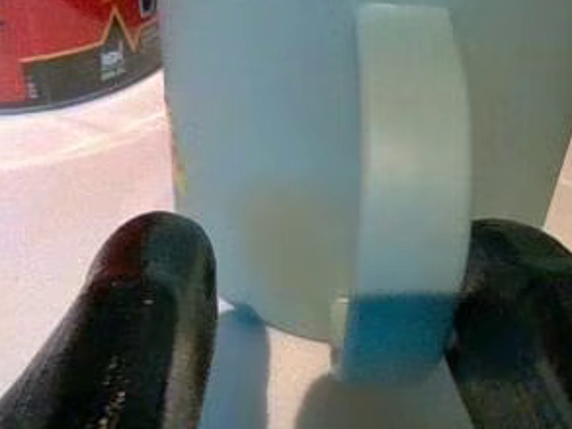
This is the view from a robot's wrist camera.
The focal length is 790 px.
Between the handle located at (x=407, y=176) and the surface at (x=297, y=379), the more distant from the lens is the surface at (x=297, y=379).
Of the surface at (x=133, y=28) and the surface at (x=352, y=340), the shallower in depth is the surface at (x=352, y=340).
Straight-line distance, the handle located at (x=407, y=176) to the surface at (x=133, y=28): 15.0 cm.
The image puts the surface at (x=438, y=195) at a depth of 7.6 cm.
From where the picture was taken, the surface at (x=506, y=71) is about 11.2 cm away.
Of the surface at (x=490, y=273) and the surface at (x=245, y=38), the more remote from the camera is the surface at (x=245, y=38).
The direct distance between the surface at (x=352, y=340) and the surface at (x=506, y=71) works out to 4.8 cm.
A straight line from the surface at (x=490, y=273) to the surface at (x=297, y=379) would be 5.6 cm long.
